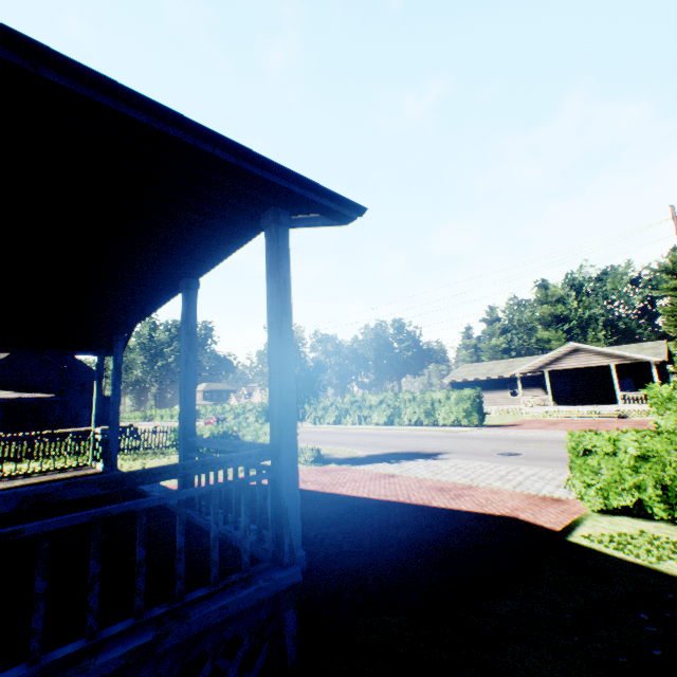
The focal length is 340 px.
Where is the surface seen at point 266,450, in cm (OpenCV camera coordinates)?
(-65, 101, 305)

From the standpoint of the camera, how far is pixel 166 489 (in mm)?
6504

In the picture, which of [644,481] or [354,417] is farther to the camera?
[354,417]

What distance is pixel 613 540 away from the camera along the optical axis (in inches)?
242

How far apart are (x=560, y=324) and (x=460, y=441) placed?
75.1 m

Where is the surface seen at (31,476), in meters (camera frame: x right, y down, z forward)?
(-7.99, 3.59, 8.80)

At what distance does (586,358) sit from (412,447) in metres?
21.1

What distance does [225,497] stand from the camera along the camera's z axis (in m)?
3.99

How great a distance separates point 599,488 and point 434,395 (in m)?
23.0

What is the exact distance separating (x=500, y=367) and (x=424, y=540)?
40.1m

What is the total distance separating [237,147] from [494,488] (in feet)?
37.6

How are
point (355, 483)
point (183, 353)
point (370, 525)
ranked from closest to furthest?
point (183, 353) → point (370, 525) → point (355, 483)

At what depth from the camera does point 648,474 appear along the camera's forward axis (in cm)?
712

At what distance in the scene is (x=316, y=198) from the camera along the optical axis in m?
3.26

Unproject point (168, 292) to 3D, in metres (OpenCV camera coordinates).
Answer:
(-2.96, -0.80, 5.91)

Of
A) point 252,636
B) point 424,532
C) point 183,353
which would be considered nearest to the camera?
point 252,636

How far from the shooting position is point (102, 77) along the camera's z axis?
6.68 ft

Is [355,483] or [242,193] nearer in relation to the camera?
[242,193]

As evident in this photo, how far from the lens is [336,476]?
12508mm

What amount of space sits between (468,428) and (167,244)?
2641 cm

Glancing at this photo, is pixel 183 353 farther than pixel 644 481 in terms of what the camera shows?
No

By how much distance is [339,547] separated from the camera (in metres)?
5.53

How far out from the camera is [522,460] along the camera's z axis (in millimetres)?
13930
